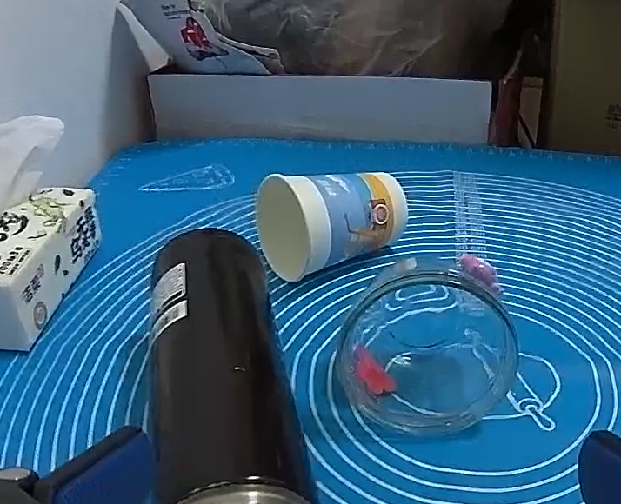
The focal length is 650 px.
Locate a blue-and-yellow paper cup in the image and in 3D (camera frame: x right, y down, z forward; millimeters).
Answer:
[331, 222], at (13, -18, 399)

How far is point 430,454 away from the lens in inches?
11.40

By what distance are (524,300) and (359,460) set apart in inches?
6.53

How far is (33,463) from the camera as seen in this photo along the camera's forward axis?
0.965 feet

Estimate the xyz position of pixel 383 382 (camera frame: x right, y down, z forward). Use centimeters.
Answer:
(3.7, 6.7, 32.6)

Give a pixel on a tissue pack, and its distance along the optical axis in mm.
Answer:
(6, 264), 360 mm

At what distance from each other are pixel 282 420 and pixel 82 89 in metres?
0.449

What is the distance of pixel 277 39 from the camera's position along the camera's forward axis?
655 millimetres

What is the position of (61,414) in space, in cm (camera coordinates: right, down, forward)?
(-13.6, 8.5, 32.5)

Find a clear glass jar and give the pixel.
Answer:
[423, 361]

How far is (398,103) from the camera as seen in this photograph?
0.612m

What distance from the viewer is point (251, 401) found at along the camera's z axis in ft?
0.811

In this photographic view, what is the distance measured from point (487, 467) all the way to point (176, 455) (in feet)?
0.473

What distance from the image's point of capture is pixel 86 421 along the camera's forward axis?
0.320 m

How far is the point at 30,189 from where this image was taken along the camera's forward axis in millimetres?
424

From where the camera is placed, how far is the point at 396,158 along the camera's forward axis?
23.54 inches

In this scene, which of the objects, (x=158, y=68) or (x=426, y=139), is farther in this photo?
(x=158, y=68)

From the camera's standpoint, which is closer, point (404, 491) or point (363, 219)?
point (404, 491)

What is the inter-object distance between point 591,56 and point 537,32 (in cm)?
10.8

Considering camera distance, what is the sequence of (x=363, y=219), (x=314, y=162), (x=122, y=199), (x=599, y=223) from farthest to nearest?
1. (x=314, y=162)
2. (x=122, y=199)
3. (x=599, y=223)
4. (x=363, y=219)

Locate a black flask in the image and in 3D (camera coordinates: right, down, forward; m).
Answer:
(223,372), at (-0.036, 0.048, 0.259)
